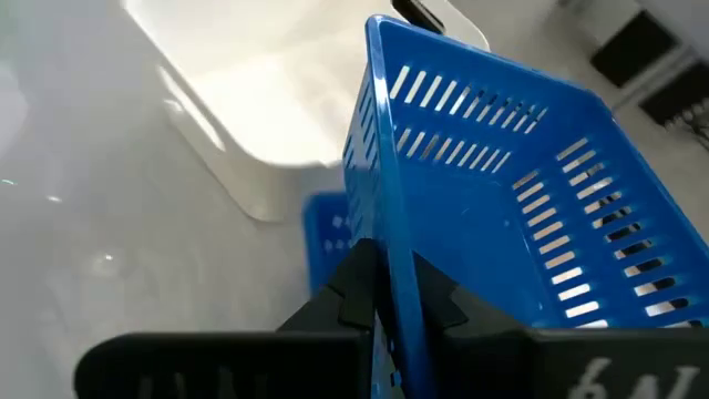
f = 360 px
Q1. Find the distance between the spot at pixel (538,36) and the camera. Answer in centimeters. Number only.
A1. 210.4

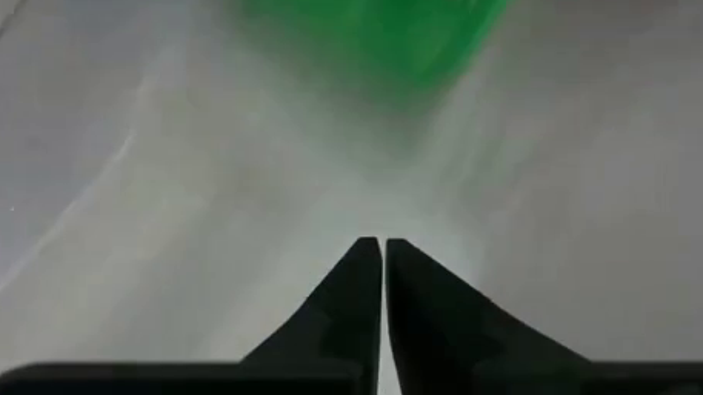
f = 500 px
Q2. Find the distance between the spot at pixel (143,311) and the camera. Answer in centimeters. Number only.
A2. 23.1

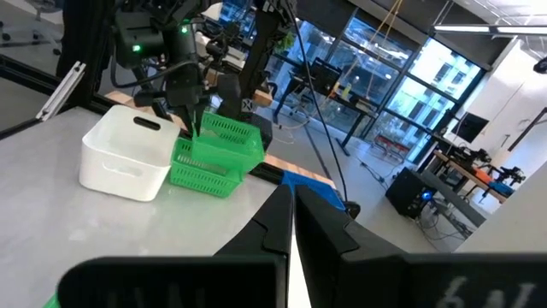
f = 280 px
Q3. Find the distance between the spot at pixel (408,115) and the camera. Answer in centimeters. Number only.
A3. 451.8

